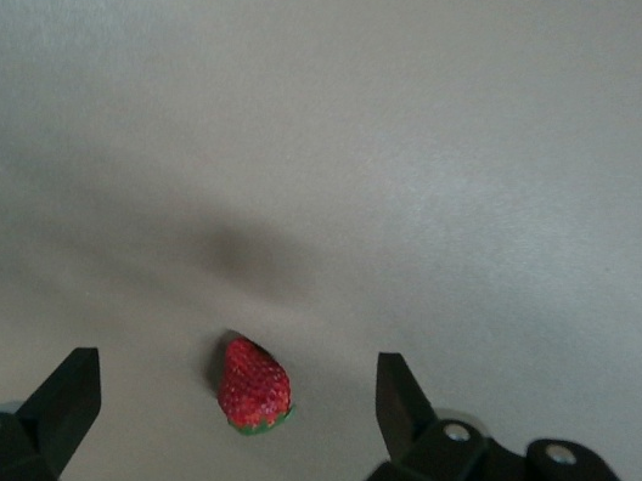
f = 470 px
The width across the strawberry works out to 3cm.
